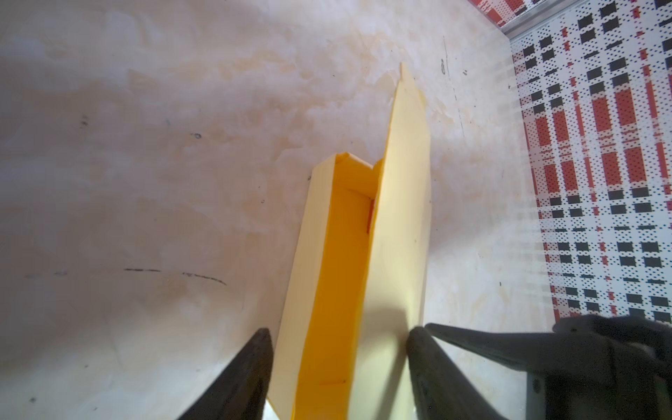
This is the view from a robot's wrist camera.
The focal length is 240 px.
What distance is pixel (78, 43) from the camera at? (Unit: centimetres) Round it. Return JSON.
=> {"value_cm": 11}
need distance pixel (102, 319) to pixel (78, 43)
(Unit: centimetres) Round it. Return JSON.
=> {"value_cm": 12}
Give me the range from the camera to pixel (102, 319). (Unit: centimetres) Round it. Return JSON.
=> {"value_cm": 11}
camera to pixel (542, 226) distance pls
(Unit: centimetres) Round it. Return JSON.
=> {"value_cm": 63}
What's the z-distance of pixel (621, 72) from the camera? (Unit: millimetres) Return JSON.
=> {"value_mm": 497}
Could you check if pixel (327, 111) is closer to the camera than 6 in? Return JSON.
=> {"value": false}
